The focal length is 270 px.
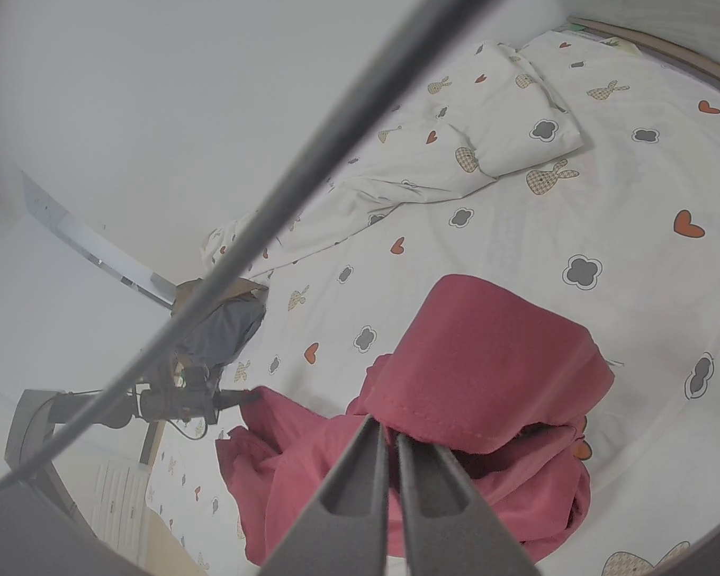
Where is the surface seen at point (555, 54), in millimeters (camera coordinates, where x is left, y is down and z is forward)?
(-521, -647, 480)

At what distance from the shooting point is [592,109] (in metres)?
0.331

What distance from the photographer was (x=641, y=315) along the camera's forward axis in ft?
0.616

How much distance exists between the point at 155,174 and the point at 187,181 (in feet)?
0.690

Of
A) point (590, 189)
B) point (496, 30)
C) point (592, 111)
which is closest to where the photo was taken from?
point (590, 189)

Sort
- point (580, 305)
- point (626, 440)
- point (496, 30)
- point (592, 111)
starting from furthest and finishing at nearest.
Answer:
point (496, 30)
point (592, 111)
point (580, 305)
point (626, 440)

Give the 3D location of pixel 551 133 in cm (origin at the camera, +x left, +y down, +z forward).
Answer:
(-28.6, -23.5, 31.6)

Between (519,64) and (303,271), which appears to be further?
(303,271)

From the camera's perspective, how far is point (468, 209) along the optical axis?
44.2 cm

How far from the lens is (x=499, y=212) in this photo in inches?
15.36

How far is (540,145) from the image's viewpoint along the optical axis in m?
0.332

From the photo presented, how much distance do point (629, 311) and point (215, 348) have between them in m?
0.918

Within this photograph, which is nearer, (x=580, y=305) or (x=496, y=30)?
(x=580, y=305)

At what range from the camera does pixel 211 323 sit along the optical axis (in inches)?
30.08

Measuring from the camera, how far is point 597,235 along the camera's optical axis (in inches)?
10.10

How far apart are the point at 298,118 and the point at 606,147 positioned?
1.035m

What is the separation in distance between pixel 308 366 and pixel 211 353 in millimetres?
418

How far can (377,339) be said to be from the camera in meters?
0.443

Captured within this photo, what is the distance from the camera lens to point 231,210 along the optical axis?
1397 millimetres

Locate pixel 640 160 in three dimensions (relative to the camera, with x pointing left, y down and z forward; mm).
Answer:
(-389, -177, 237)

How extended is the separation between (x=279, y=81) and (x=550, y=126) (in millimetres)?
969

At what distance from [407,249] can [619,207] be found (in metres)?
0.352

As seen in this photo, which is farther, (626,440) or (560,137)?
(560,137)
